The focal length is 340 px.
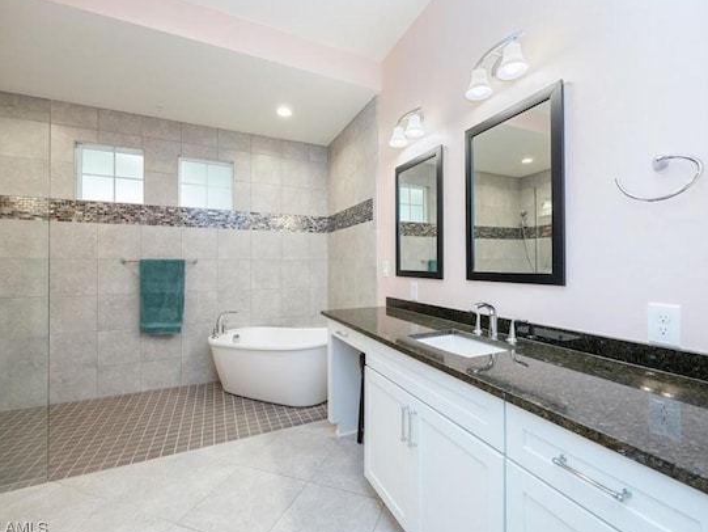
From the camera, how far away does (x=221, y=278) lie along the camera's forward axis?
11.7 feet

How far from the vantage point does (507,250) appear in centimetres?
156

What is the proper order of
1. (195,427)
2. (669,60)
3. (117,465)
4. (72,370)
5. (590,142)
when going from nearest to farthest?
(669,60) → (590,142) → (117,465) → (195,427) → (72,370)

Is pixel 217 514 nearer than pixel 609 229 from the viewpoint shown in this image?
No

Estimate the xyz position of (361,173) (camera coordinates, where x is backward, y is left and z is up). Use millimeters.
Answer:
(-3065, -81, 826)

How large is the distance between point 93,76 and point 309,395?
2902 millimetres

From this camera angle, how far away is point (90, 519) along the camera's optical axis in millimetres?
1688

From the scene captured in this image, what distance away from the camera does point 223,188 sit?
365 cm

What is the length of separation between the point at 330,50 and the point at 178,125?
1.75 meters

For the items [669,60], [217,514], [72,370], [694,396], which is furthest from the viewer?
[72,370]

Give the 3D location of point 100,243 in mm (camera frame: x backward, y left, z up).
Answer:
(-3210, 2241, 206)

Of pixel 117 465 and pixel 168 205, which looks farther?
pixel 168 205

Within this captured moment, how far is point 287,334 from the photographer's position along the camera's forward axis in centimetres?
364

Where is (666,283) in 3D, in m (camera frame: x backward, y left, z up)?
(-0.97, -0.94, -0.05)

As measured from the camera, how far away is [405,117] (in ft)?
7.25

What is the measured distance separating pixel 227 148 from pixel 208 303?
1572 millimetres

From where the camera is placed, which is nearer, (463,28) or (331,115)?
(463,28)

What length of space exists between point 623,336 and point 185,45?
279cm

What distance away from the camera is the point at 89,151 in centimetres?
325

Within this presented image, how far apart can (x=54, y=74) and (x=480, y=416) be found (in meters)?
3.51

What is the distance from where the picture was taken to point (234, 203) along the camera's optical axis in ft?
11.9

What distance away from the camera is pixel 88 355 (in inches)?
125

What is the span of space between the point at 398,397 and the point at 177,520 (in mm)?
1203
